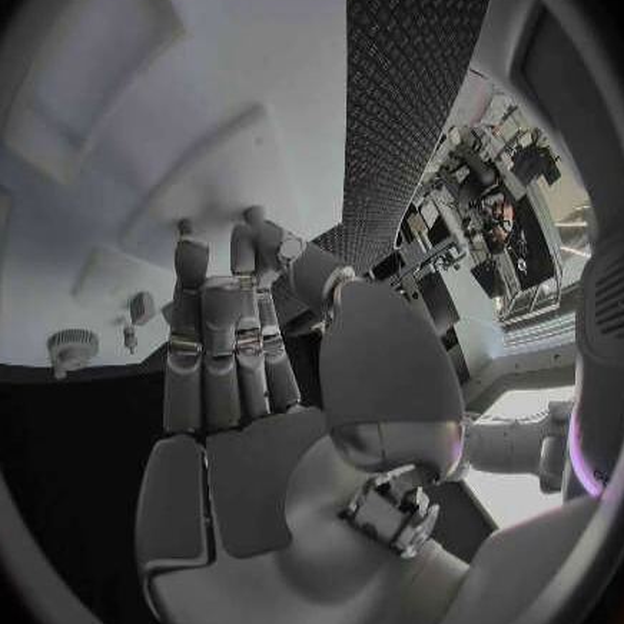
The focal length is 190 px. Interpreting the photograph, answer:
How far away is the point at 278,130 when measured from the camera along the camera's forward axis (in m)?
0.09

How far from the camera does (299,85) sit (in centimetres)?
7.3

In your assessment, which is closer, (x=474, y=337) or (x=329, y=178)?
(x=329, y=178)

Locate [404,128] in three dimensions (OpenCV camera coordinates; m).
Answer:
(0.089, -0.136, 0.136)

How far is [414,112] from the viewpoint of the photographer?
4.81 inches

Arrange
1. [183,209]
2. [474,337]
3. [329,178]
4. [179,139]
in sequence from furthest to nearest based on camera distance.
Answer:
[474,337] → [329,178] → [183,209] → [179,139]

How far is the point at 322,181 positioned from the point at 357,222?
0.13 meters

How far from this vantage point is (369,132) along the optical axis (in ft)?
0.42

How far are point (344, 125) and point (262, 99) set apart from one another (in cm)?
6.3

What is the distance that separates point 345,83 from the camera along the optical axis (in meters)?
0.08

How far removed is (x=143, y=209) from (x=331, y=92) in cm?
12.3

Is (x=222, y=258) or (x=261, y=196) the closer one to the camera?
(x=261, y=196)

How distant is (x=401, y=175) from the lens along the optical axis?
207mm

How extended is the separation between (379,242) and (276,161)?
34.4 cm

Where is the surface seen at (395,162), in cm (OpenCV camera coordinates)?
(9.5, -13.2, 17.9)

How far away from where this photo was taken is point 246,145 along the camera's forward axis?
0.280ft

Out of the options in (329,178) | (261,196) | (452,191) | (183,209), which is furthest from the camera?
(452,191)

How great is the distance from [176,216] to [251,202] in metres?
0.05

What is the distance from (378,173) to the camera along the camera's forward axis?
0.18 metres

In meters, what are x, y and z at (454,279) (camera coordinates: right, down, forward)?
(2.687, -0.447, 3.053)

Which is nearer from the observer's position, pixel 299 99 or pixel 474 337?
pixel 299 99

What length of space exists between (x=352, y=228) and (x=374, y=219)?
43 mm

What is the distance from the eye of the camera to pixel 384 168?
0.590ft
